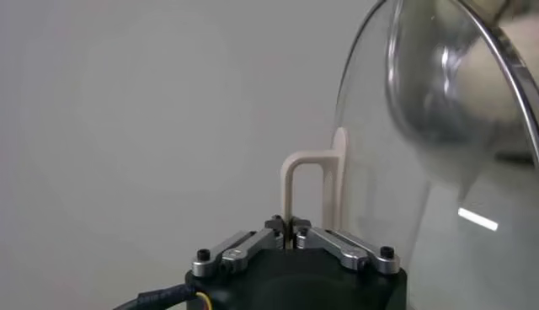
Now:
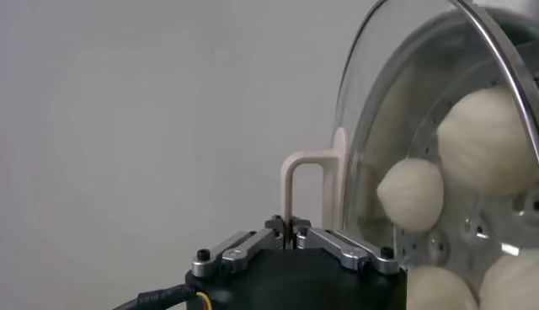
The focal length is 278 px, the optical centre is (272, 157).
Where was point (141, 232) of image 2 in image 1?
[170, 124]
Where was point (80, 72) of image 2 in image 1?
out of view
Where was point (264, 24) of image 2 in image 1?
out of view
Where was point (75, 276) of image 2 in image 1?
[109, 173]
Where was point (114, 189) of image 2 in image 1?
[142, 79]
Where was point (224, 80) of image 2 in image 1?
out of view
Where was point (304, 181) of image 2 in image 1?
[337, 60]
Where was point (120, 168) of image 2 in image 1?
[147, 55]
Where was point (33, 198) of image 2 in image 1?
[63, 92]
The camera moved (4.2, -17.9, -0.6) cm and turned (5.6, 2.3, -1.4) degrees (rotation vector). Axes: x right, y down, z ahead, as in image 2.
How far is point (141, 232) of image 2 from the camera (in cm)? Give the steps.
In image 1: (170, 124)
Lens distortion: small
Corrected for the turn = (170, 124) rotated by (-5.6, -2.3, 1.4) degrees = (158, 148)
Shift in y = 148 - 232 = -84 px
Pixels from centre = 148 - 157 = -9 px
Depth = (focal length × move down - pixels from centre × move ahead) / shift = (278 × (-17.9) - (-9) × (-0.6)) / (-84) = (-4976.2 - 5.4) / (-84) = -4981.6 / (-84) = 59.3 cm
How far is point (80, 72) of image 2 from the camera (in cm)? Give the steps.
In image 1: out of view, so can't triangulate
Estimated depth ≈ 53.1 cm
